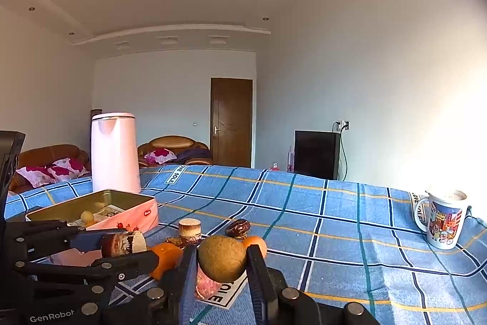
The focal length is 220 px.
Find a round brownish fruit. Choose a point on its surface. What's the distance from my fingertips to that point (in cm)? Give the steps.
Where the fingertips would meet: pixel (221, 254), depth ≈ 12.9 cm
Round brownish fruit: pixel (220, 255), depth ≈ 10.5 cm
Forward = object depth - fingertip depth = 10.5 - 12.9 = -2.4 cm
Right of the fingertips ≈ -0.1 cm
Down from the fingertips ≈ -0.7 cm
Straight-line distance = sqrt(forward^2 + right^2 + down^2) = sqrt((-2.4)^2 + (-0.1)^2 + (-0.7)^2) = 2.5 cm
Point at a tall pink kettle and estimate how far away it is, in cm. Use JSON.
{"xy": [114, 150], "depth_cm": 48.9}
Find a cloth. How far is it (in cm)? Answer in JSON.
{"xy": [343, 242], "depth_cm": 30.2}
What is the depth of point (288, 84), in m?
2.664
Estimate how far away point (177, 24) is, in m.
2.930
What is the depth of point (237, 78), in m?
4.166
